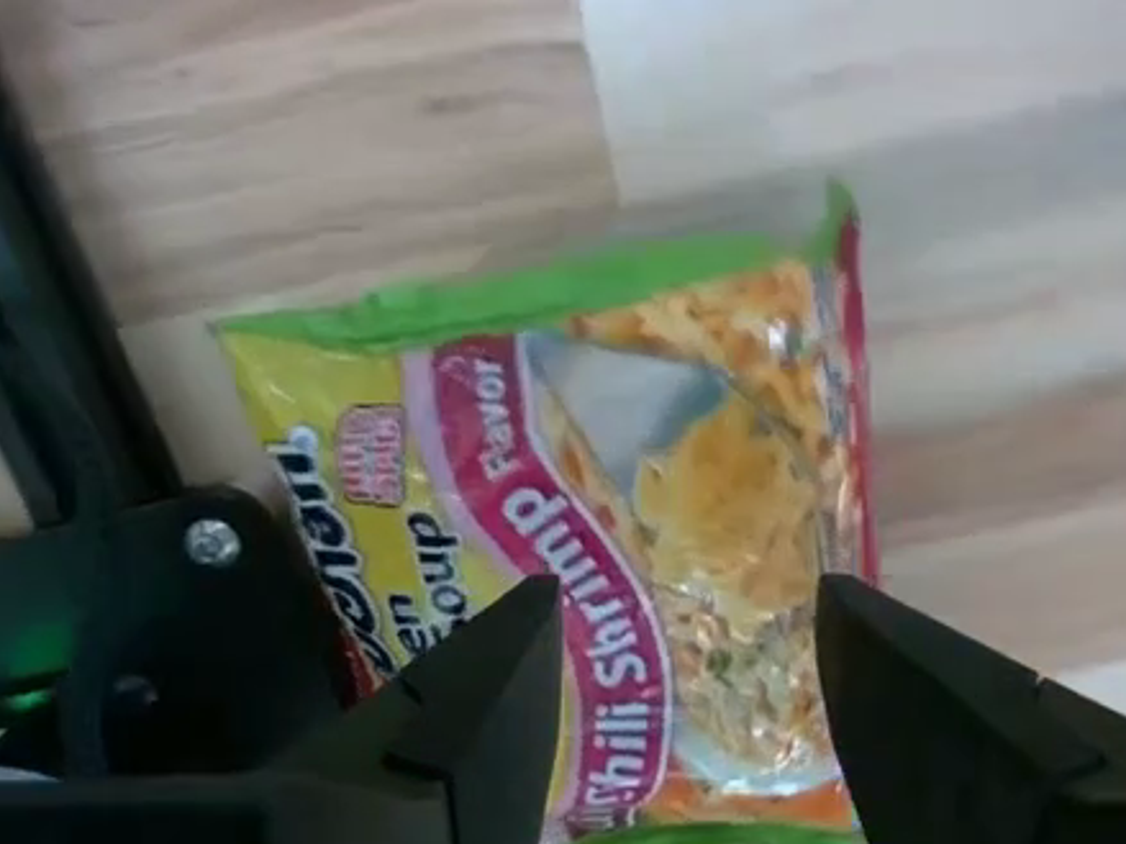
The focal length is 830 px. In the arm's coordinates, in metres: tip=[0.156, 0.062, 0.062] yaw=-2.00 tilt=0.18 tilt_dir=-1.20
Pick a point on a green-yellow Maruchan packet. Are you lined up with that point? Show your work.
Green-yellow Maruchan packet: pixel (580, 419)
Spot straight below the gripper: (647, 537)
Offset right in the picture ≈ -0.011 m
Offset up in the picture ≈ 0.021 m
Picture right, in the arm's axes = (cos(yaw), sin(yaw)) = (cos(-2.00), sin(-2.00)) = (-0.416, -0.909)
Picture up, in the arm's axes = (-sin(yaw), cos(yaw)) = (0.909, -0.416)
Move = offset right × picture right + offset up × picture up = -0.011 × (-0.416, -0.909) + 0.021 × (0.909, -0.416) = (0.024, 0.001) m
Target = tip + move = (0.156, 0.062) + (0.024, 0.001) = (0.180, 0.063) m
Length of the move = √(0.024² + 0.001²) = 0.024 m
Lined up (within 0.02 m)? 0.024 ≥ 0.02, so no
